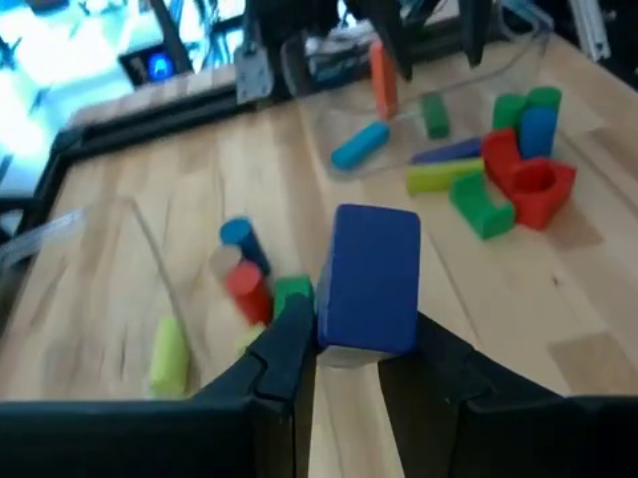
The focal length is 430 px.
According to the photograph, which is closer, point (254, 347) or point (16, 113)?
point (254, 347)

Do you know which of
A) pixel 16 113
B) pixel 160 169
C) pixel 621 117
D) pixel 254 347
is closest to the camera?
pixel 254 347

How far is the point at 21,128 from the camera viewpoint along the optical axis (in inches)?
112.25

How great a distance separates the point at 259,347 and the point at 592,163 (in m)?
0.454

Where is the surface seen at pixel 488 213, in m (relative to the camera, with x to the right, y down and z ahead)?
(0.145, -0.022, 0.375)

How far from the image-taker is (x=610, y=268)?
34.8 centimetres

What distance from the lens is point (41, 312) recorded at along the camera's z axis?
17.42 inches

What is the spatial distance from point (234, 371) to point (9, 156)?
3259 mm

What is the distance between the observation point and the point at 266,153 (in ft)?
1.808

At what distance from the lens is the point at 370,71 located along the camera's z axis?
612 millimetres

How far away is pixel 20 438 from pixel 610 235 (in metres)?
0.428

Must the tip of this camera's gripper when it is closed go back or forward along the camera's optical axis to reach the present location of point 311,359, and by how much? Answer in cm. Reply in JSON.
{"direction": "back", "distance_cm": 3.1}

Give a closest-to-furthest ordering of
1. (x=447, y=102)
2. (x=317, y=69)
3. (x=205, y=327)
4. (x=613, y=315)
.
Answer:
(x=613, y=315) < (x=205, y=327) < (x=447, y=102) < (x=317, y=69)

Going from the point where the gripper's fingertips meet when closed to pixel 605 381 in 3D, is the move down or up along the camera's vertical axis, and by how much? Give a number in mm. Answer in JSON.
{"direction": "down", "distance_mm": 76}

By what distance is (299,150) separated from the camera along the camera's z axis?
1.767ft

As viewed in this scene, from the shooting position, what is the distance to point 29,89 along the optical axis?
3.262 meters

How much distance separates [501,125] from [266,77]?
0.343 meters

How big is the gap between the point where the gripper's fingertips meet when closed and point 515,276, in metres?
0.296

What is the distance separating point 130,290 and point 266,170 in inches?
8.19

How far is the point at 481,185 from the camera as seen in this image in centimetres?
41.1

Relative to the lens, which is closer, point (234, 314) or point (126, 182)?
point (234, 314)

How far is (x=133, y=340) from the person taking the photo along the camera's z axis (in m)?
0.395

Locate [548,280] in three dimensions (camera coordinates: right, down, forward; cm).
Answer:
(18.4, 3.4, 35.2)

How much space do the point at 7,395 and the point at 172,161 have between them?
1.098 feet

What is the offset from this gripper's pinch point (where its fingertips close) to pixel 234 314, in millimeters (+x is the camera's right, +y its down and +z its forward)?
(-84, 49, 283)

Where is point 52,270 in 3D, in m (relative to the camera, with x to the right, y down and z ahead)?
(-0.309, 0.036, 0.485)
